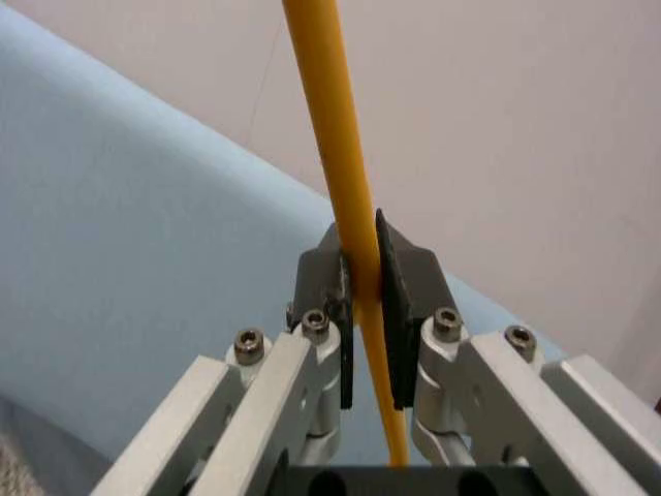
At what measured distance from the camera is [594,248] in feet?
1.82

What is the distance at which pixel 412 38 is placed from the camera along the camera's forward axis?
533 millimetres

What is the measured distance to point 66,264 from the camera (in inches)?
18.91

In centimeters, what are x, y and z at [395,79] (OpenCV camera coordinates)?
(11.1, -20.8, 54.5)

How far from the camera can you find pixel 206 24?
0.55 meters

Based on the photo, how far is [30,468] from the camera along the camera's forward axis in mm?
429

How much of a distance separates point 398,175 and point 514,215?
0.661 feet

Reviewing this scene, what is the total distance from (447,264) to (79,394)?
1.985 feet

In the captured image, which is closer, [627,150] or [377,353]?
[377,353]

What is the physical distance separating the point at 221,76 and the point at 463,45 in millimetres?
399

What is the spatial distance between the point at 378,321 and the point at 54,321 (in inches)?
22.06

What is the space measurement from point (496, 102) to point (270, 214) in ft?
1.27

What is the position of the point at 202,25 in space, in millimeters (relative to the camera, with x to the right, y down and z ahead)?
(-205, -278, 551)

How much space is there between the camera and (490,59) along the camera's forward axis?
0.53 meters

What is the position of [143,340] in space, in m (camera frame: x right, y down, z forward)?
(-0.265, 0.098, 0.480)

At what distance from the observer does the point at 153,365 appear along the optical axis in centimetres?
48.2

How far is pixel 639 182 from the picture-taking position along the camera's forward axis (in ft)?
1.75

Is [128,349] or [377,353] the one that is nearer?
[377,353]

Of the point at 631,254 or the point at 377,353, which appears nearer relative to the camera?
the point at 377,353

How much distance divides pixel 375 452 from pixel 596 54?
563 millimetres

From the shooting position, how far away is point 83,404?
19.63 inches
